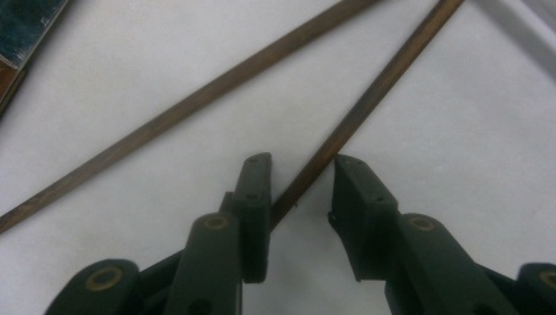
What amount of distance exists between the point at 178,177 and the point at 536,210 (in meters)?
0.141

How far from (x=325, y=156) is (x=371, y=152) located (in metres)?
0.018

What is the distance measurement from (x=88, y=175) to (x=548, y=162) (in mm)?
178

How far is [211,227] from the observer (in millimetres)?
65

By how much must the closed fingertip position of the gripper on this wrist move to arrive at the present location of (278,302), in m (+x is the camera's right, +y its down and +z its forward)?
(-0.008, 0.053, 0.005)

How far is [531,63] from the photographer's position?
10.5 cm

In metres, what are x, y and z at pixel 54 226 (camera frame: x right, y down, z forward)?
(-0.089, 0.027, 0.113)

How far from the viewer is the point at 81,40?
10.4cm

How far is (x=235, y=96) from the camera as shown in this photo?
0.107m

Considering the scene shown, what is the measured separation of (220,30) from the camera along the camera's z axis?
0.341 ft

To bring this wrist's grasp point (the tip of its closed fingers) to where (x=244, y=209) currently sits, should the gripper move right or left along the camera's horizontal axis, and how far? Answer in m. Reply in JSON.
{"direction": "left", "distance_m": 0.017}

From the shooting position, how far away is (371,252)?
0.233 feet

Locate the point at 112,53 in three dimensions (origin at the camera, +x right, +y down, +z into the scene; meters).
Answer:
(-0.061, -0.039, 0.105)

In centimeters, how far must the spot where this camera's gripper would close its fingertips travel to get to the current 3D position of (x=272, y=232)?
2.6

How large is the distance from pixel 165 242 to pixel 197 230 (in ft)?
0.197

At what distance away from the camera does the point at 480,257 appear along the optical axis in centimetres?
11.4

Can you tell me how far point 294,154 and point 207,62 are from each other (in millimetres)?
47

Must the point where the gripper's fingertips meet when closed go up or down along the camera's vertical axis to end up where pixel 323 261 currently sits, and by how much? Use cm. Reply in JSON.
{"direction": "down", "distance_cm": 3.6}

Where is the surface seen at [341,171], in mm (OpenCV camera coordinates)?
(19, 4, 85)

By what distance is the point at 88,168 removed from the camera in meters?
0.110

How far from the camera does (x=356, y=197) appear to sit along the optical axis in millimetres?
75

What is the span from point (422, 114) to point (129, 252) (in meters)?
0.127
